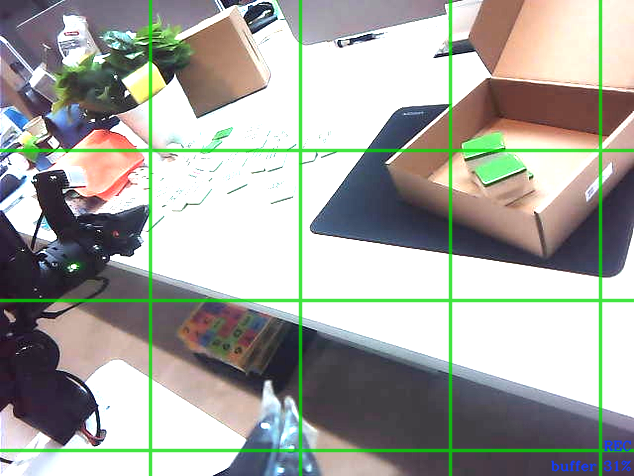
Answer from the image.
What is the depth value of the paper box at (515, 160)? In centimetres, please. 47.0 cm.
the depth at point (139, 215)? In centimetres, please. 58.9 cm.
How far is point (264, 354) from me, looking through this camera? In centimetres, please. 140.0 cm.
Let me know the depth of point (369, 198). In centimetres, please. 60.6 cm.
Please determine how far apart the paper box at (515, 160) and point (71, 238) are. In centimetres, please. 50.1 cm.
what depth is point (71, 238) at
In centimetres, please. 52.5 cm.
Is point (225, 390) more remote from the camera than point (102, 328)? No.
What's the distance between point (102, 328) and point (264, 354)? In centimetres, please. 107.1 cm.
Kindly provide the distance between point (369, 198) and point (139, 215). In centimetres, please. 30.4 cm.
